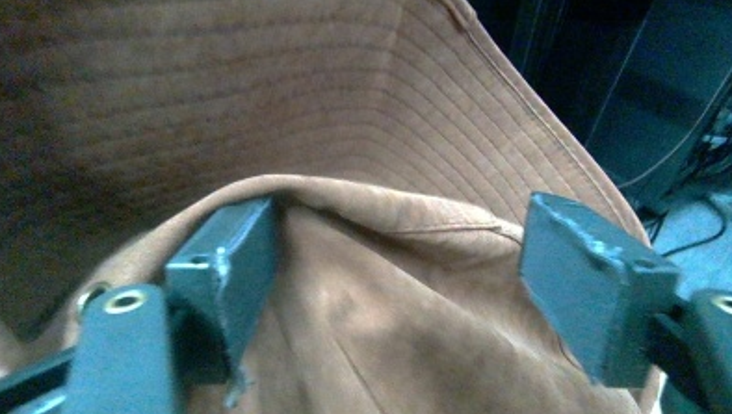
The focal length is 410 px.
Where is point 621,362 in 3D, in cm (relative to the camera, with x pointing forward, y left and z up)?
(7.5, -4.7, -2.9)

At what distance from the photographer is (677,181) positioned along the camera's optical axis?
131.7cm

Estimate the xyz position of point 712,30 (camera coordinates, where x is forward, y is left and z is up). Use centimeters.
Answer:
(102.9, -87.9, 44.8)

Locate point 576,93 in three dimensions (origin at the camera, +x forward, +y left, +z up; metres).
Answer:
(1.308, -0.683, 0.368)

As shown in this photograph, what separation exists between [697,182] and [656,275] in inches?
70.50

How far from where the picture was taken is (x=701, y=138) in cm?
119.3

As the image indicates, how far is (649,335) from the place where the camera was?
0.072m

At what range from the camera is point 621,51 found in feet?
3.832

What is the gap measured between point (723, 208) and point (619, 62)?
79.8cm

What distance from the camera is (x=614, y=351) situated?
0.074 meters

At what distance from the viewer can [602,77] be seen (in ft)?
4.045

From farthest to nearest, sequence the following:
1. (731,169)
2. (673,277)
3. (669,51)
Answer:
1. (731,169)
2. (669,51)
3. (673,277)

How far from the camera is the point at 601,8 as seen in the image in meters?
1.148

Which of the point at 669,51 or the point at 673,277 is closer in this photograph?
the point at 673,277

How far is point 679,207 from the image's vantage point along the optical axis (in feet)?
4.898

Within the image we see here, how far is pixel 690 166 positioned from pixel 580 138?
349mm

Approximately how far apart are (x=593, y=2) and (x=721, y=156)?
0.764 meters

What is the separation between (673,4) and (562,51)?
0.950 feet

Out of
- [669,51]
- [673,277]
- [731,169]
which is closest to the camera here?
[673,277]

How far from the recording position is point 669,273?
6.9cm

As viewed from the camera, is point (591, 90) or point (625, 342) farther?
point (591, 90)

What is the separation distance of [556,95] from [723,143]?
1.900ft

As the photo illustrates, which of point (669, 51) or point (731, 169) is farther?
point (731, 169)
